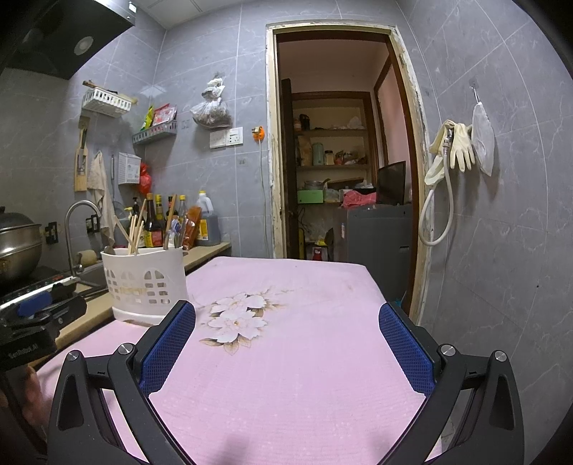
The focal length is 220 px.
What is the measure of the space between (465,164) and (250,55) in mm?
1141

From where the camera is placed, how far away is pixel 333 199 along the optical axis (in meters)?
2.136

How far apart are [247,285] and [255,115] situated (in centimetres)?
82.0

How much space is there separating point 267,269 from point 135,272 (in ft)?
1.165

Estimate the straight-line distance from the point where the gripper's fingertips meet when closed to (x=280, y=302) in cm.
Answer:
28.9

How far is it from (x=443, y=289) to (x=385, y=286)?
50.0 centimetres

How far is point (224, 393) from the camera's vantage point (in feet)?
0.602

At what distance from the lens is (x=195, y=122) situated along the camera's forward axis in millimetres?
893

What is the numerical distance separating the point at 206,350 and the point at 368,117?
7.792ft

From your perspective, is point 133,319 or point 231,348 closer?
point 231,348

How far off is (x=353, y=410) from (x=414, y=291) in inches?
41.42

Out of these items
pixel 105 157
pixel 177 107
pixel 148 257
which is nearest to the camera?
pixel 148 257

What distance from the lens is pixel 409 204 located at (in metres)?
1.250

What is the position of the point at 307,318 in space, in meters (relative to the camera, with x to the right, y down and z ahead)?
(0.038, 0.131, 0.343)

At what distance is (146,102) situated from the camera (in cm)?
95.5

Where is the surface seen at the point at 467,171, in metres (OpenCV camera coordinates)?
(0.751, -0.276, 0.635)

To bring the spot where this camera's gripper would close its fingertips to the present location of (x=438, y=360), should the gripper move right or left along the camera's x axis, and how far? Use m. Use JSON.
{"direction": "right", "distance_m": 0.055}

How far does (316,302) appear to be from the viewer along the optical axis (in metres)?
0.398

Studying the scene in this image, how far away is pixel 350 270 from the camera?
561 mm

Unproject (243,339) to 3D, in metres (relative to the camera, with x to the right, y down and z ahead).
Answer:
(-0.058, 0.144, 0.288)

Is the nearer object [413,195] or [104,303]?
[104,303]

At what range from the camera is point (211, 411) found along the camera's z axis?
0.513 feet

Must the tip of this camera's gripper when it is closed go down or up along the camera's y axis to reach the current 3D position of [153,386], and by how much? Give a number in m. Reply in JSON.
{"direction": "down", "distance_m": 0.020}

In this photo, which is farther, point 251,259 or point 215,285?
point 251,259

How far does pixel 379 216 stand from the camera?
1.286 meters

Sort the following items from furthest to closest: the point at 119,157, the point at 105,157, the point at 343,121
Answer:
the point at 343,121
the point at 119,157
the point at 105,157

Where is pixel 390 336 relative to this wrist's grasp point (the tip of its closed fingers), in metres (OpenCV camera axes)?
(0.050, 0.011, -0.039)
